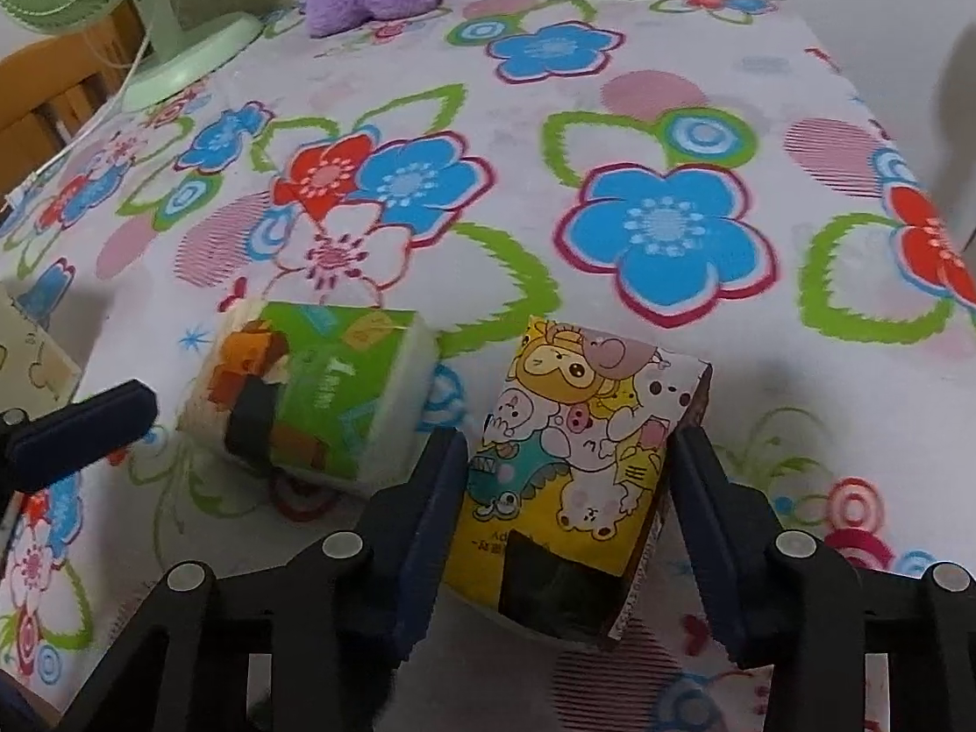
In the real world, how wide is the yellow cartoon tissue pack located at 564,490? Roughly is fine.
Answer:
4 cm.
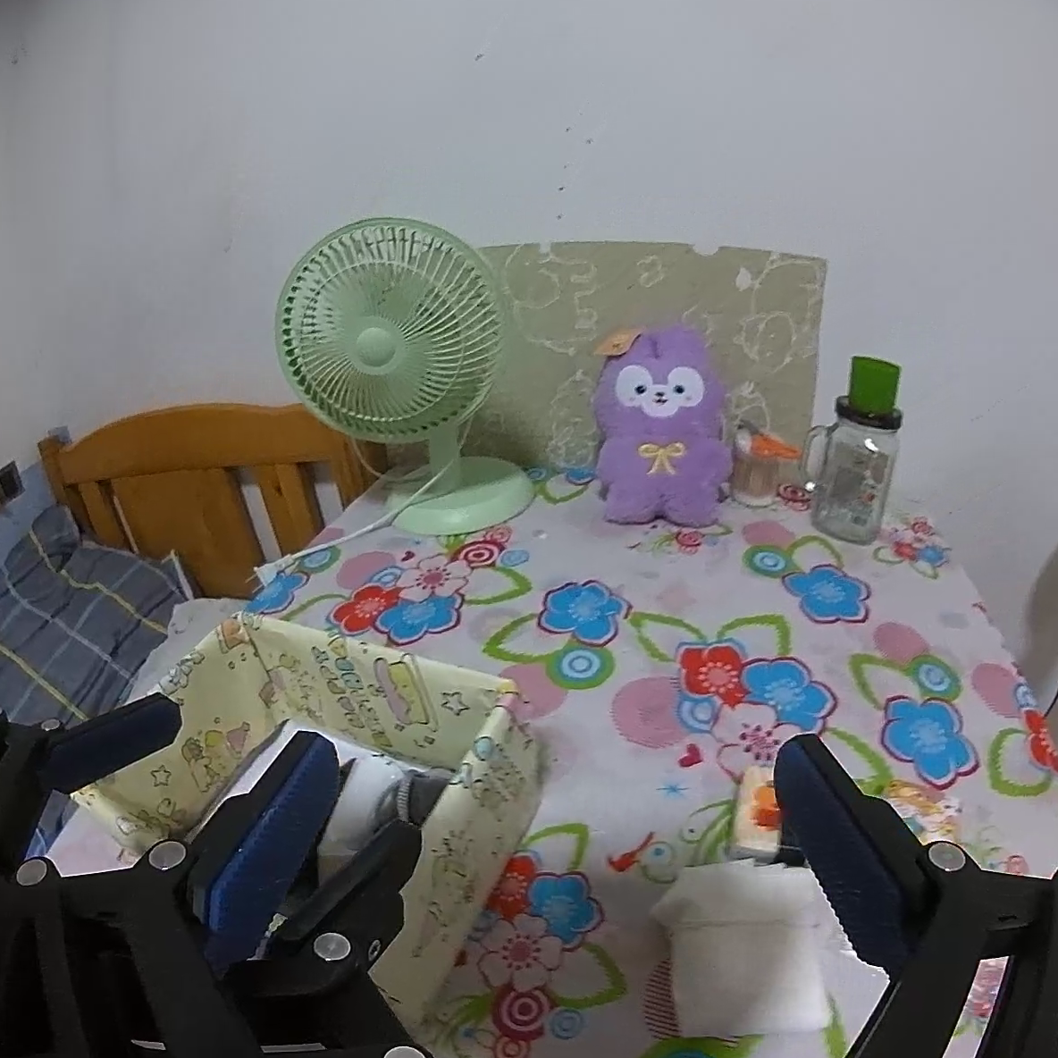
In the real world, how wide is the purple plush located at 666,457? Roughly is fine.
Answer:
13 cm.
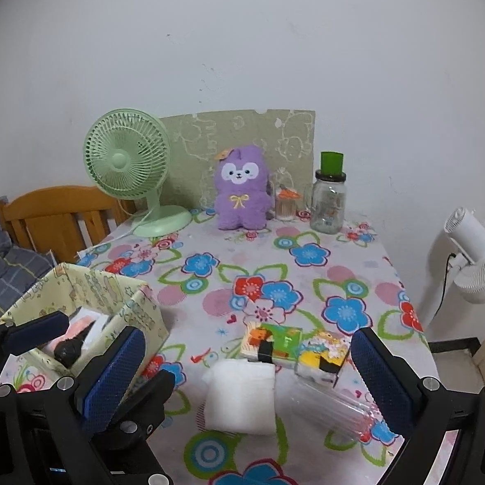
In the real world, how wide is the purple plush toy located at 243,201? Roughly is fine.
Answer:
12 cm.
